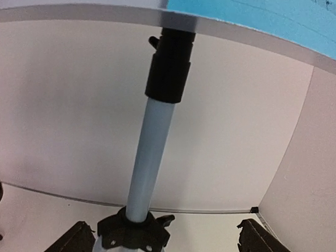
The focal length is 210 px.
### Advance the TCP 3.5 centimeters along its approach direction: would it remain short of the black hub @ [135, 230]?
Yes.

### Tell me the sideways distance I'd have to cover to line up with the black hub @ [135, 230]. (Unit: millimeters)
26 millimeters left.

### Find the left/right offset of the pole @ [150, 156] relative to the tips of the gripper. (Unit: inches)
0.4 inches left.

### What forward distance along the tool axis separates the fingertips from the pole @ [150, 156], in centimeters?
6.1 centimeters.

